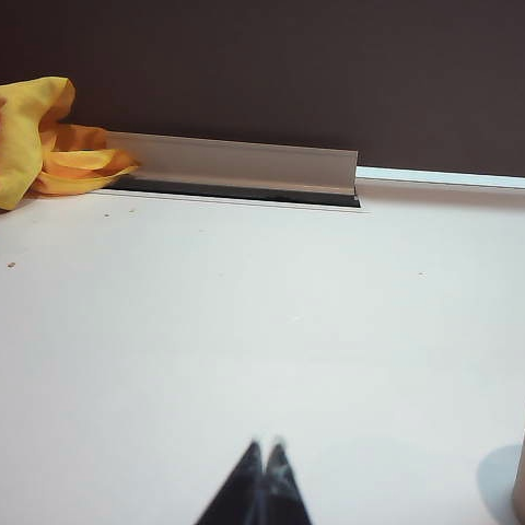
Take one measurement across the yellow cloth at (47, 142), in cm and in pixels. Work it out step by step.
Real span ≈ 14.1 cm
Opposite edges: (39, 79), (54, 194)
Apparent span = √((54 - 39)² + (194 - 79)²) = 116 px
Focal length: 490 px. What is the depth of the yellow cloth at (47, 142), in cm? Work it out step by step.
Depth = focal length · real span / apparent span = 490 · 14.1 / 116 = 59.6 cm
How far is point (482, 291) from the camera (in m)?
0.496
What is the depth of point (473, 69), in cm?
71.4
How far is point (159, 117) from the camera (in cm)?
73.9
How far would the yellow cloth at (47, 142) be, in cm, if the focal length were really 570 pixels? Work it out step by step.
Depth = focal length · real span / apparent span = 570 · 14.1 / 116 = 69.3 cm
